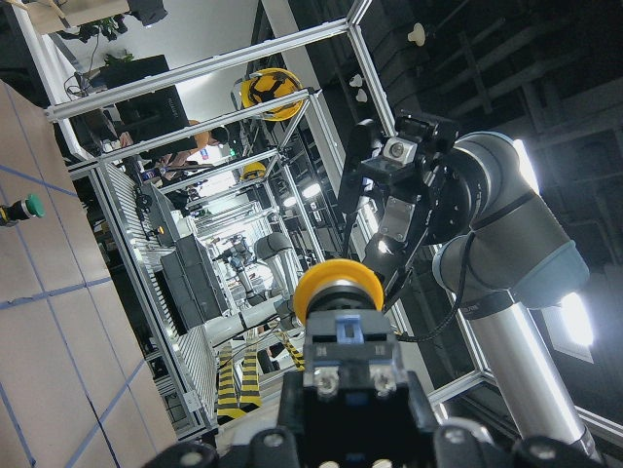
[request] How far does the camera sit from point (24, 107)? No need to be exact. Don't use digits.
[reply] One thousand twenty-four millimetres.
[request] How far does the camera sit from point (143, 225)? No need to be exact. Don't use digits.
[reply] Two thousand twenty-four millimetres.
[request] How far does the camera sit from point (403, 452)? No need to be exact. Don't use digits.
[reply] One hundred twenty-four millimetres.
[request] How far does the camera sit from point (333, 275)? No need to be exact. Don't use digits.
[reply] One hundred eighty-nine millimetres.
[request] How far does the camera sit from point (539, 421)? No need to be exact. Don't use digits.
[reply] Five hundred sixty-five millimetres.
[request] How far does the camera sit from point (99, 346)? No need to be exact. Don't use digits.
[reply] Eight hundred seventy-eight millimetres.
